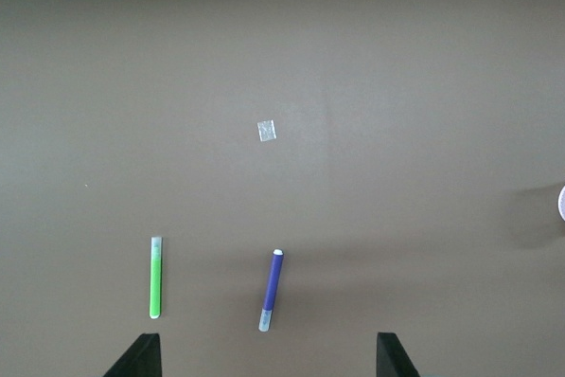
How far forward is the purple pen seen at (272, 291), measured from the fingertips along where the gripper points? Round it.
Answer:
41 centimetres
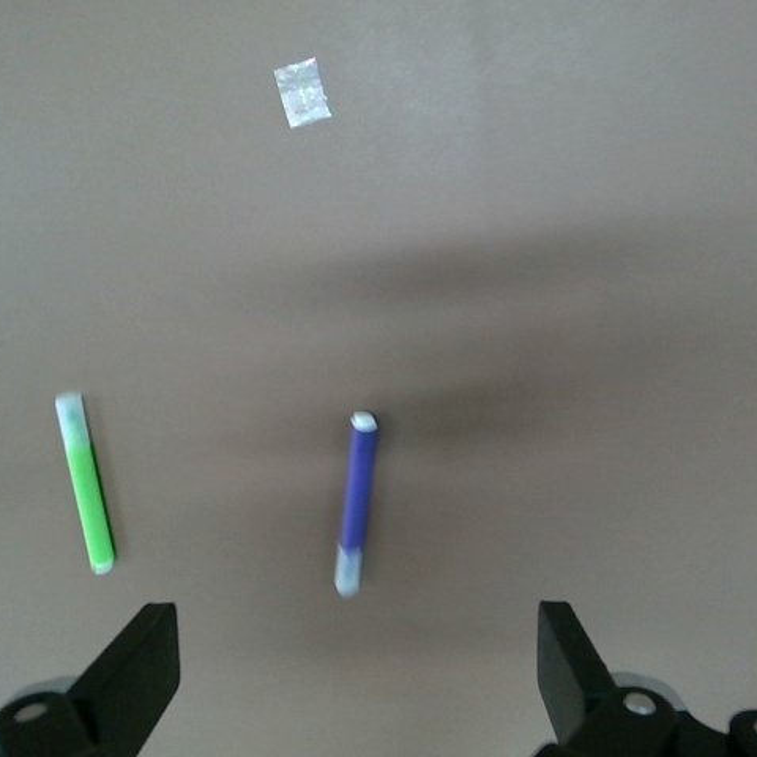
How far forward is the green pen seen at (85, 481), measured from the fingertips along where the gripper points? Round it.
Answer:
24 centimetres
